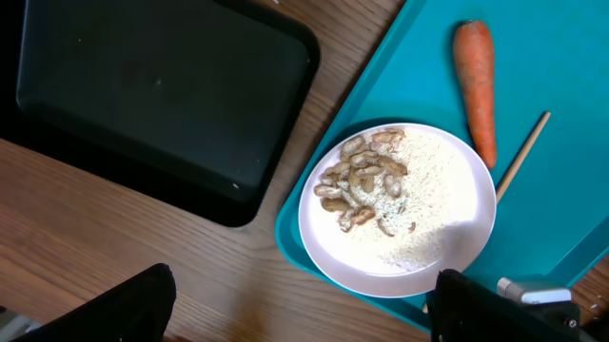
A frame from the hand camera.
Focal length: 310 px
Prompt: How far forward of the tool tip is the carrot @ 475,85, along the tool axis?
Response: 18.5 cm.

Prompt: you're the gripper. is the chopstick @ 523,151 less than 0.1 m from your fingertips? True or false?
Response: False.

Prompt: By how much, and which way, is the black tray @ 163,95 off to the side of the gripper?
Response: 13.2 cm left.

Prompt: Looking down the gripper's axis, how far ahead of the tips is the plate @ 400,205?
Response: 18.0 cm.

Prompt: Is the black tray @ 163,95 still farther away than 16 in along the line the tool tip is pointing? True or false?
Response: False.

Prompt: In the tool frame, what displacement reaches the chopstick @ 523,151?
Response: 20.5 cm right / 3.7 cm down / 19.6 cm forward.

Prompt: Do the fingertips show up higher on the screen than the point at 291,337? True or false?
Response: True.

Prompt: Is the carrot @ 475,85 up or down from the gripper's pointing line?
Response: Up.

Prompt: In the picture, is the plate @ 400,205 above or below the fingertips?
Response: Above.

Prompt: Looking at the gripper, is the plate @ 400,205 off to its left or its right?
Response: Right.

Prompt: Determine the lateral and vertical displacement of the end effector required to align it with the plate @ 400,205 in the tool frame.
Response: 9.1 cm right / 8.7 cm down.

